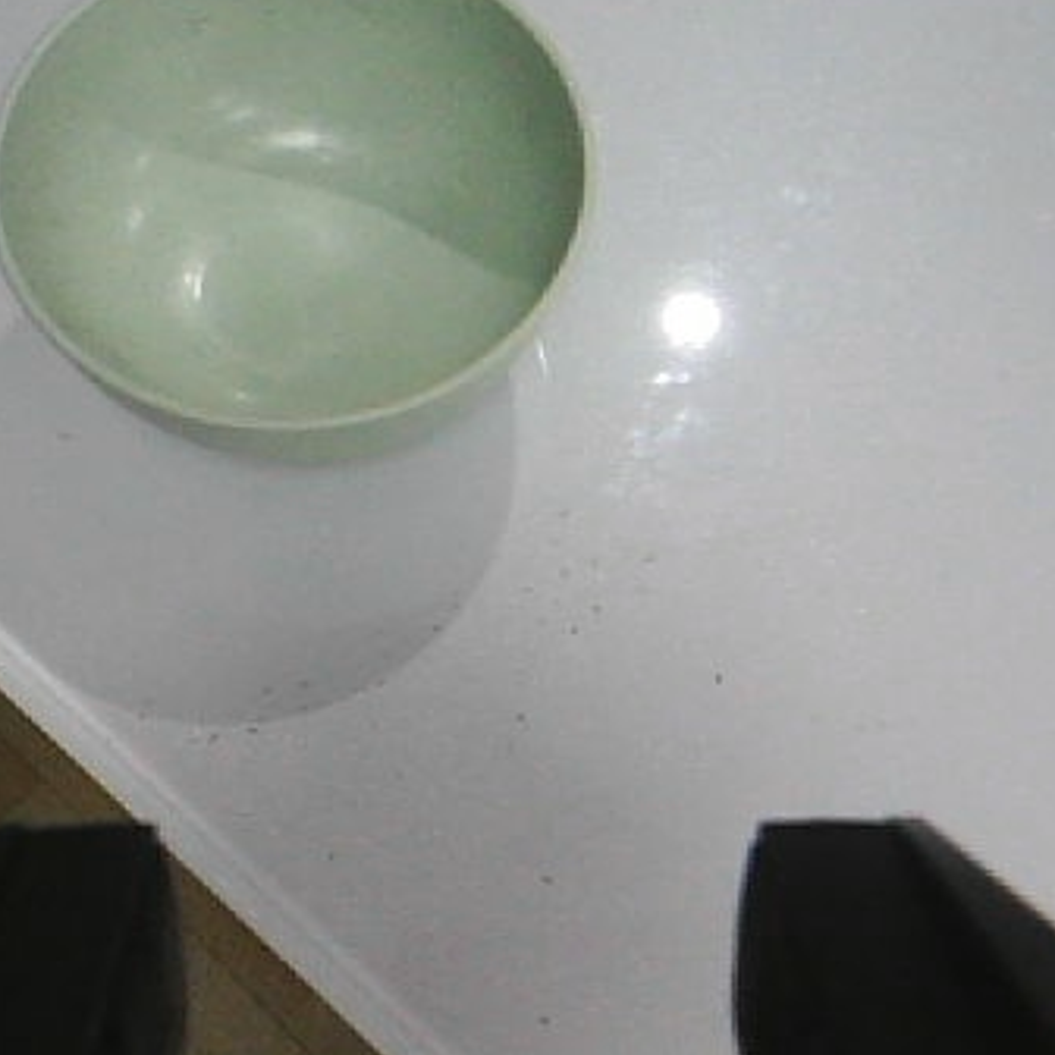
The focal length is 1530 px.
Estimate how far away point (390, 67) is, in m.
0.380
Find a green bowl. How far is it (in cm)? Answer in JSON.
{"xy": [290, 164], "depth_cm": 40.3}
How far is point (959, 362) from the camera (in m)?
0.381
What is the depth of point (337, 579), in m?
0.358
